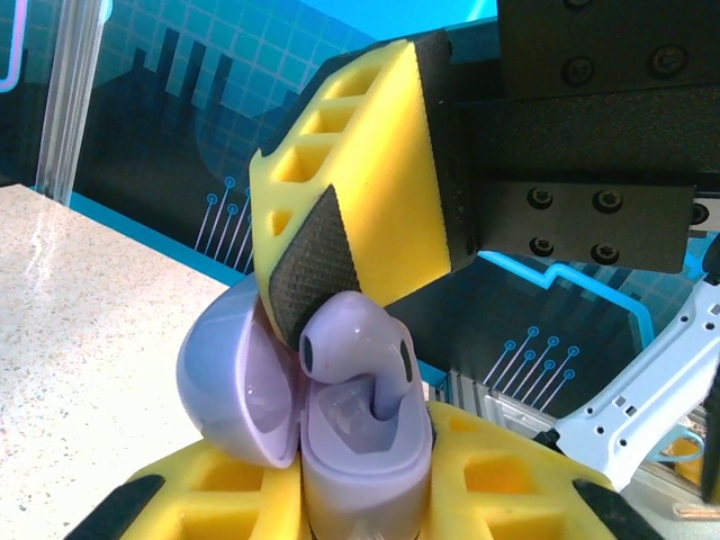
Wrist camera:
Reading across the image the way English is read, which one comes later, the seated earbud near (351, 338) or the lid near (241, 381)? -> the seated earbud
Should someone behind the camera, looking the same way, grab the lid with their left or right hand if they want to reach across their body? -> right
